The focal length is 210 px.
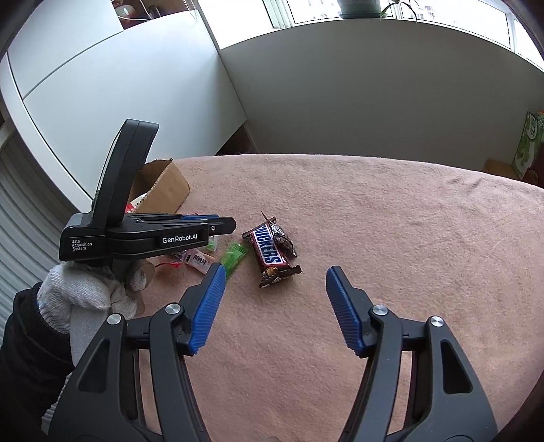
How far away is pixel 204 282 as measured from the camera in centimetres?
9.7

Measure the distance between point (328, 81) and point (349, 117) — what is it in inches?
5.70

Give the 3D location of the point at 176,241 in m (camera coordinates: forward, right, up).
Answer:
(0.135, -0.067, -0.018)

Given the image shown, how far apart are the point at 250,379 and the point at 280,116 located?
77.9cm

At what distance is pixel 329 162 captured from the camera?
0.268 meters

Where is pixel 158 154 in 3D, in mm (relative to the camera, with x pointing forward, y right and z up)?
(486, -306, 162)

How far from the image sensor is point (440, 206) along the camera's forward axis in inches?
6.85

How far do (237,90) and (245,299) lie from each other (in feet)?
2.476

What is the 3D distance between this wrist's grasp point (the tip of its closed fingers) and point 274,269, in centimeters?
4.7

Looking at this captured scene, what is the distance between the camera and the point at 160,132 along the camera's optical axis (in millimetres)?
475

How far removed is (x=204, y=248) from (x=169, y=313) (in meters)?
0.171

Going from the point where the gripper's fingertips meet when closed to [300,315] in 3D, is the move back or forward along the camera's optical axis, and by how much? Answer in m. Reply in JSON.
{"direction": "forward", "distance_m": 0.032}

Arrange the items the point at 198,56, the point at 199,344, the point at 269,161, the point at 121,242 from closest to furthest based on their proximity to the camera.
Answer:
the point at 199,344 → the point at 121,242 → the point at 269,161 → the point at 198,56

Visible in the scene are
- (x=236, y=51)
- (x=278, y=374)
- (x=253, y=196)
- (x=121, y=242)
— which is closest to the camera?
(x=121, y=242)

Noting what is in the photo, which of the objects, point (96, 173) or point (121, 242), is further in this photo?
point (96, 173)

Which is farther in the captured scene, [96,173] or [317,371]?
[96,173]

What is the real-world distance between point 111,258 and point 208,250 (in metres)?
0.127

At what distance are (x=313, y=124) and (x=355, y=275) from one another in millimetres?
659

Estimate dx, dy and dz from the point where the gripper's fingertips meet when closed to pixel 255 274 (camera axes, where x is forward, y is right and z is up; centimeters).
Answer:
(7.1, -1.8, -2.2)

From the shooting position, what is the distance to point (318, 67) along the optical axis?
51.9 centimetres

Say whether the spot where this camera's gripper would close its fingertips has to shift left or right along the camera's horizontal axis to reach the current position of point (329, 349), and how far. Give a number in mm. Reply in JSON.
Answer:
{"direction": "right", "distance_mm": 43}

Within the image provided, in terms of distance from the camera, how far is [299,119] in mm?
705

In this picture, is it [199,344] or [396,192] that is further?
[396,192]

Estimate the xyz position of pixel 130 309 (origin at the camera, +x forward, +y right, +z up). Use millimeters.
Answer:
(137, -124, -82)

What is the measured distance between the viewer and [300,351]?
140 millimetres

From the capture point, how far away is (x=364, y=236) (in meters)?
0.189

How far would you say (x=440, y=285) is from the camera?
0.131 meters
